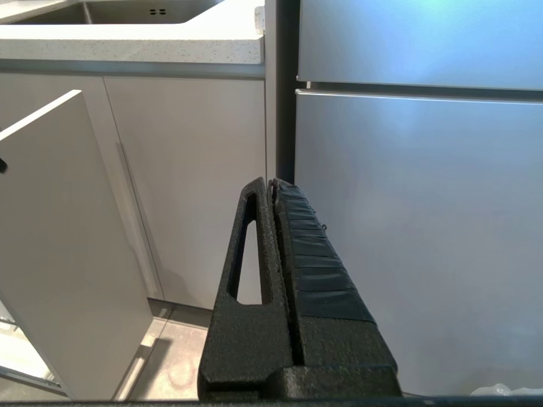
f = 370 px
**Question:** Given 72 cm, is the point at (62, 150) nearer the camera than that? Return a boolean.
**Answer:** true

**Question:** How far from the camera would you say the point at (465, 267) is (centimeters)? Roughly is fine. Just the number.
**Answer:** 59

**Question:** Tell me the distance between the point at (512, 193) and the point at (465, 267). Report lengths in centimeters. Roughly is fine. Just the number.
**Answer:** 14

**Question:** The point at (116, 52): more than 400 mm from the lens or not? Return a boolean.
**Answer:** true

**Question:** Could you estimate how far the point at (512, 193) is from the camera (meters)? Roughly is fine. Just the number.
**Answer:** 0.50

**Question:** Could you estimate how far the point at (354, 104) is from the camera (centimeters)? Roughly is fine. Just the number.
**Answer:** 48

